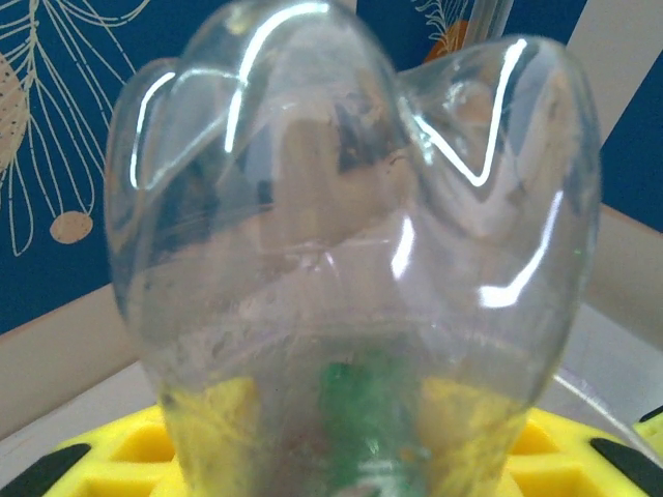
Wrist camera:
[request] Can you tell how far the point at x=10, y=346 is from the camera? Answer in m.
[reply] The depth is 0.405 m.
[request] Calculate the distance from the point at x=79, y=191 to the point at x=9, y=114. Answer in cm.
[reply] About 8.3 cm, straight-line.
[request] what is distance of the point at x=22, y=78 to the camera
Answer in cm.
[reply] 29.1 cm.
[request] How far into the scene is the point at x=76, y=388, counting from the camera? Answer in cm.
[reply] Around 49.3 cm.
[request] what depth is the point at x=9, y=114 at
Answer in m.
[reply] It's roughly 0.298 m from the lens.
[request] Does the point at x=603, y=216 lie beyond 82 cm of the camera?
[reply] No.
